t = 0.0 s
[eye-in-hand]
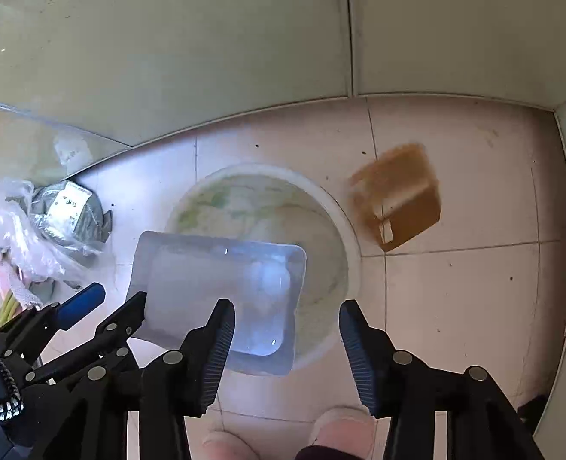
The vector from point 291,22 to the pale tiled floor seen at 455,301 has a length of 302 mm.
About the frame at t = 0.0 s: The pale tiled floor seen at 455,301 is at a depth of 239 mm.
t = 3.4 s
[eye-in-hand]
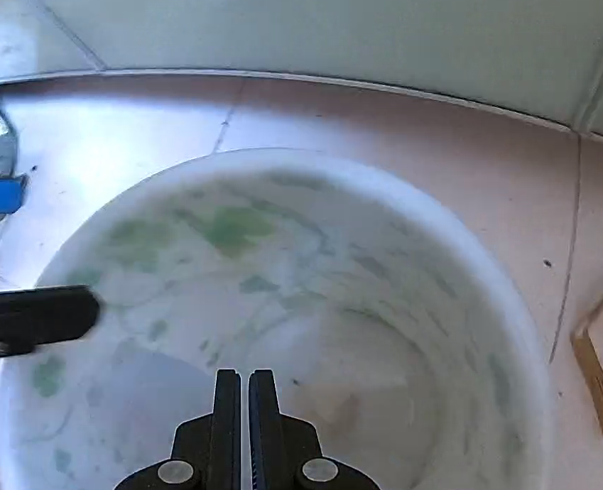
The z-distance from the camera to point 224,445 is 84 mm.
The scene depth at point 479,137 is 220 mm.
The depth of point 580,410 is 171 mm.
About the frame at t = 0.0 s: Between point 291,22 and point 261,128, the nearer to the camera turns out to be point 291,22.
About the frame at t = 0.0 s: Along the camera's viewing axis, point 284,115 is 287 mm out.
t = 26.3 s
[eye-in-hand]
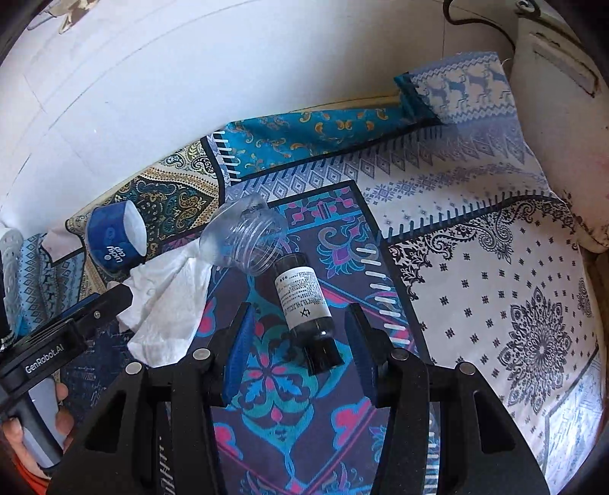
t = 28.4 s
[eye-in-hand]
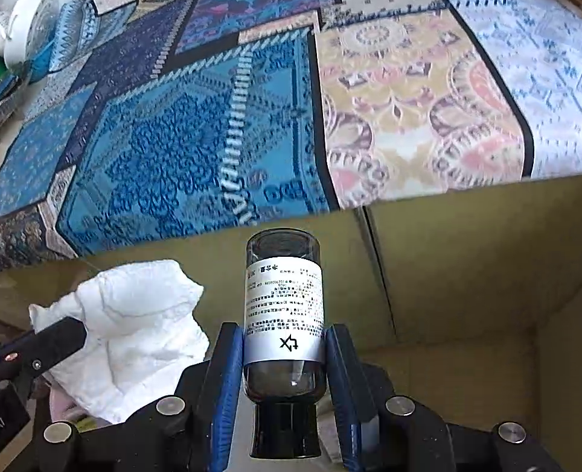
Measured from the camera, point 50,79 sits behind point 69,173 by 203 mm.
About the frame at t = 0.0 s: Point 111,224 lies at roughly 362 mm from the camera.
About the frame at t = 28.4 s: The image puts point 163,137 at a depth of 298 mm.
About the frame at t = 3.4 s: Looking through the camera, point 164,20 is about 191 mm away.
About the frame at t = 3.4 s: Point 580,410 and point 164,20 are 278 mm apart.
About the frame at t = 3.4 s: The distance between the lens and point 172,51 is 216 mm.
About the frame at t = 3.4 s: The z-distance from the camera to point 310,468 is 75 mm.
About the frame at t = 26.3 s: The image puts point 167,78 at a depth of 136 mm.
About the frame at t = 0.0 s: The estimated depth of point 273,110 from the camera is 289 mm.
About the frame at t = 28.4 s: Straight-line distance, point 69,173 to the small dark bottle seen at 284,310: 323 mm.
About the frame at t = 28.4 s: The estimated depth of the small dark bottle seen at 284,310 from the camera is 113 mm.
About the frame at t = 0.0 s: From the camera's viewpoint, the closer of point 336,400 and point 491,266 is point 491,266.
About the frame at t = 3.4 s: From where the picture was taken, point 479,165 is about 218 mm away.
